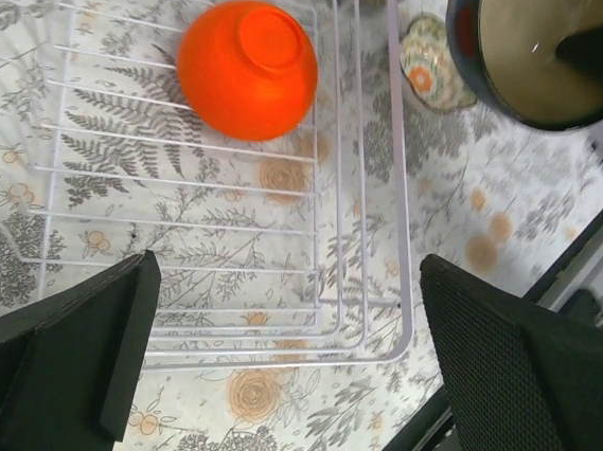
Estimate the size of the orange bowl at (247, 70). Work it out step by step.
True size: about 10.4 cm
Edges: (176, 70), (317, 70)
Size in pixels = 317 - 176 = 141 px
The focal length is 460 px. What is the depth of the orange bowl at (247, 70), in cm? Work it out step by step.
Depth = focal length * true size / size in pixels = 460 * 10.4 / 141 = 33.9 cm
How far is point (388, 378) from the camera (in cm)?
39.0
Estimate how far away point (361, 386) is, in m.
0.379
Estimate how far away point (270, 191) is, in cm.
36.0
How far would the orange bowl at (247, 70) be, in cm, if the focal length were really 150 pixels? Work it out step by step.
Depth = focal length * true size / size in pixels = 150 * 10.4 / 141 = 11.1 cm
